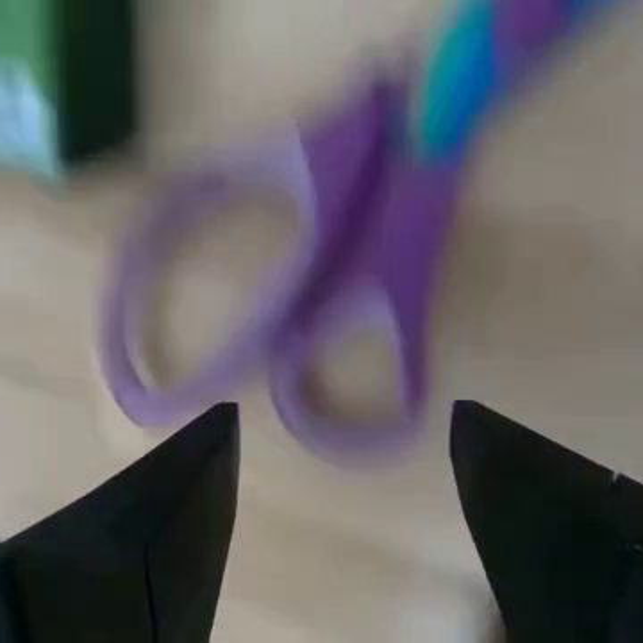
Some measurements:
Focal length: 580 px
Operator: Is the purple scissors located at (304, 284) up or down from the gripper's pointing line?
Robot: Up.
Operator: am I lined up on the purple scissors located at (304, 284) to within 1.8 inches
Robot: Yes.
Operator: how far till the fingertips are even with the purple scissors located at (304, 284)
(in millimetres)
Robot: Approximately 17 millimetres.
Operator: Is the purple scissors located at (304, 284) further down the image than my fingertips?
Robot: No.
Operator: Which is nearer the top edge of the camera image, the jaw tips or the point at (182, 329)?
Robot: The point at (182, 329).
